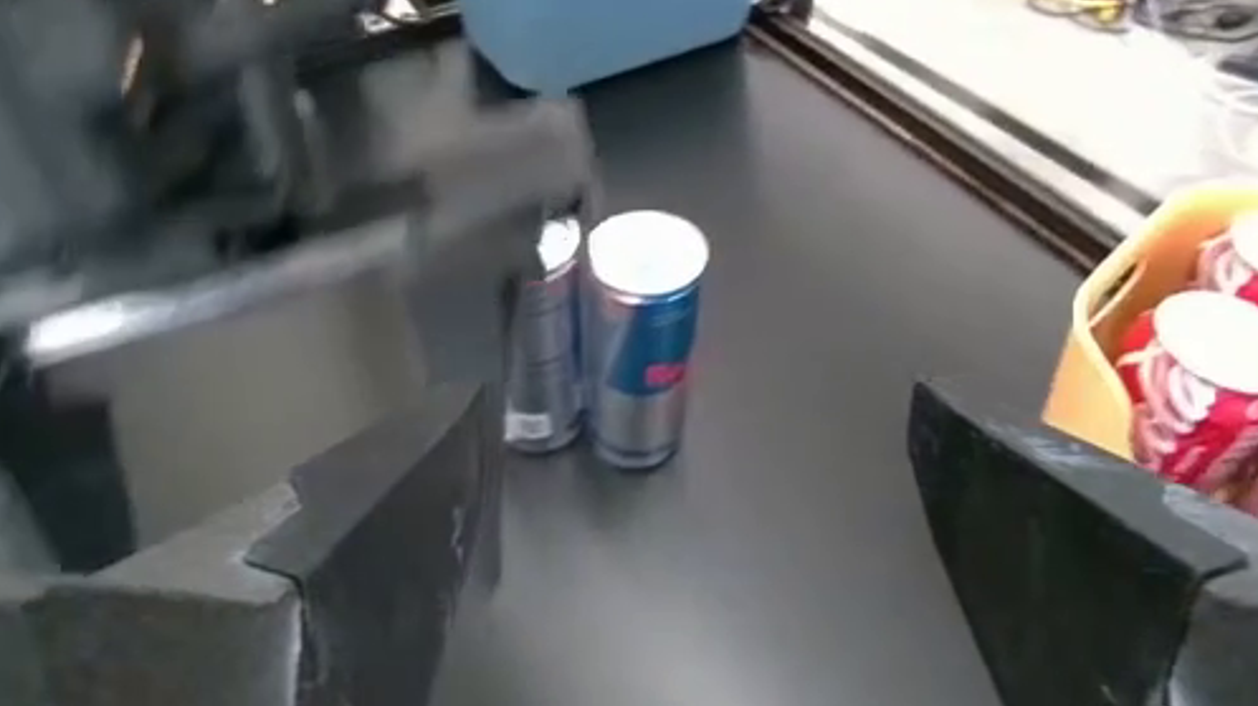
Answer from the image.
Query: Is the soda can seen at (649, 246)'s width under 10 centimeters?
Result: yes
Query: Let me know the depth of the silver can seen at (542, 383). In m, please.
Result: About 0.410 meters from the camera.
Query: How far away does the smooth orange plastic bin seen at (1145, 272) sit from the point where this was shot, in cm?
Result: Maybe 41.4 centimeters.
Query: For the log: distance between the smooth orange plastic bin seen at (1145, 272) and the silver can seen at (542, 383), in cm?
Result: Roughly 30.9 centimeters in a straight line.
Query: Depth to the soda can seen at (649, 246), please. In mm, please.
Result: 368 millimeters, roughly.
